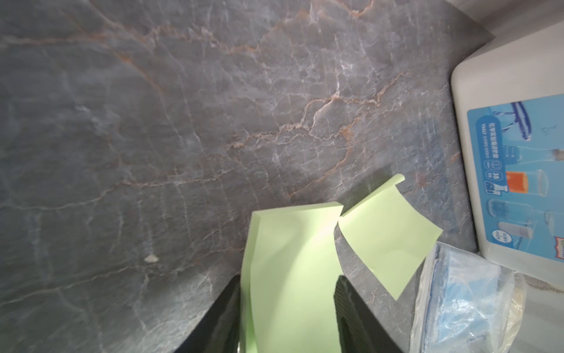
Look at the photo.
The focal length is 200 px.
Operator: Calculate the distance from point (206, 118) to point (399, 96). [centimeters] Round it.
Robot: That's roughly 17 cm.
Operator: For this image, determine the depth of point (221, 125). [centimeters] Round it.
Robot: Roughly 10 cm.
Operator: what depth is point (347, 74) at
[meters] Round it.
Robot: 0.15 m from the camera.
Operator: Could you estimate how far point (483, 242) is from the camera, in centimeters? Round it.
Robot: About 28 cm from the camera.
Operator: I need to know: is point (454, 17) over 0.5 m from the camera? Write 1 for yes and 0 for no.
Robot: 0
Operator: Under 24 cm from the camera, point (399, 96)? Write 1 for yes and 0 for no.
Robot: 1
